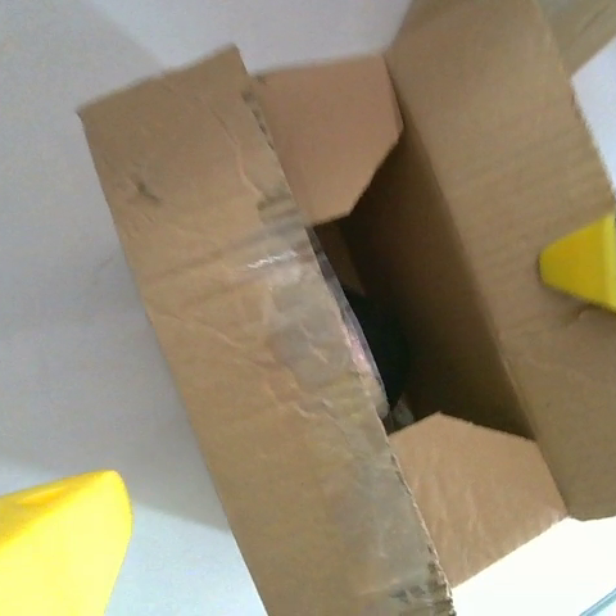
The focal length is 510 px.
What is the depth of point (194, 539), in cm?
32.2
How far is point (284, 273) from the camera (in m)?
0.175
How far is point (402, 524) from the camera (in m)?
0.165
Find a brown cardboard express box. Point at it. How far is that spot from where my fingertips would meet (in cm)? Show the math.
Where the fingertips would meet: at (380, 495), depth ≈ 9.4 cm
Brown cardboard express box: at (560, 401), depth ≈ 21.4 cm
Ahead = object depth − fingertip depth = 21.4 − 9.4 = 12.0 cm
Right of the fingertips ≈ 7.8 cm
Down from the fingertips ≈ 0.5 cm
Total distance = √(ahead² + right² + down²) = √(12.0² + 7.8² + 0.5²) = 14.3 cm
